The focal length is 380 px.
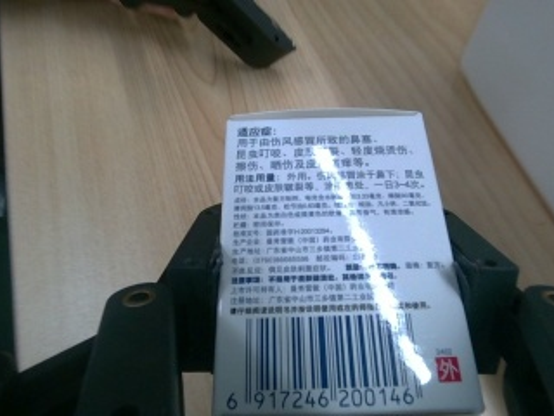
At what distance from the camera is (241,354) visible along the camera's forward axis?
6.4 centimetres

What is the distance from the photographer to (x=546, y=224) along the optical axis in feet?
0.481

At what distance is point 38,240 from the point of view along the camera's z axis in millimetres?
159

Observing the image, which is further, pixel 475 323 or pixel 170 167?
pixel 170 167

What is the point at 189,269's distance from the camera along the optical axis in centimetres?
6.8

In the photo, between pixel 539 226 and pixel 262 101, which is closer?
pixel 539 226

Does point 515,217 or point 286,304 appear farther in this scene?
point 515,217

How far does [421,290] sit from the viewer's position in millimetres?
67

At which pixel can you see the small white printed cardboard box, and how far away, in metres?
[340,260], 0.069 metres

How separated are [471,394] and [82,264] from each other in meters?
0.144

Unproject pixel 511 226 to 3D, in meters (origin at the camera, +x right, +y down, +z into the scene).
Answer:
(0.094, 0.007, 0.147)

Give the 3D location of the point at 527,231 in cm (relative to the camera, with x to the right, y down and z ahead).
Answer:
(10.0, 0.9, 14.6)

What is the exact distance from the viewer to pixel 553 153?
0.139 meters

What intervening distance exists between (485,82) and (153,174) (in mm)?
152

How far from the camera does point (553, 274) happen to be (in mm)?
138

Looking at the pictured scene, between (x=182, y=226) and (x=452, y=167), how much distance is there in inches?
4.62

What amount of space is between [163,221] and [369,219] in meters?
0.108

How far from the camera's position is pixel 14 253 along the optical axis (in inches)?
6.17
